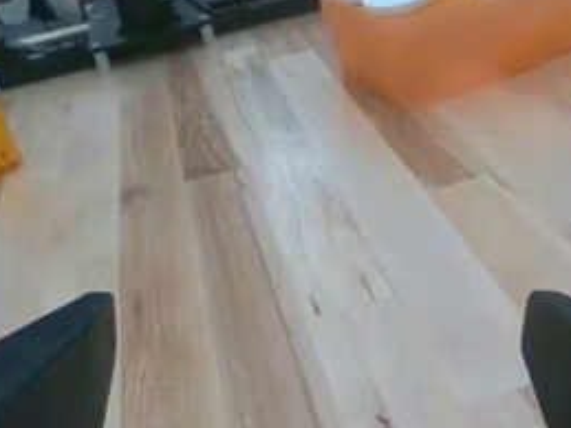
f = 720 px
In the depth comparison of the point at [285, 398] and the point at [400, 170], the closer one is the point at [285, 398].
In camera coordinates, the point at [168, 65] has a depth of 67.2 centimeters.
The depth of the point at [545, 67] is 51.4 centimeters.
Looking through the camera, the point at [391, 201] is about 40.3 centimeters away.
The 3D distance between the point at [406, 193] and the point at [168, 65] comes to 34.7 centimeters.
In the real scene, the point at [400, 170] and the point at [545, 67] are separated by 16.6 centimeters, point to point.
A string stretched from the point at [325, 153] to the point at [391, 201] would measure 7.8 centimeters.
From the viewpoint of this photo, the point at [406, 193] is 40.6 centimeters away.
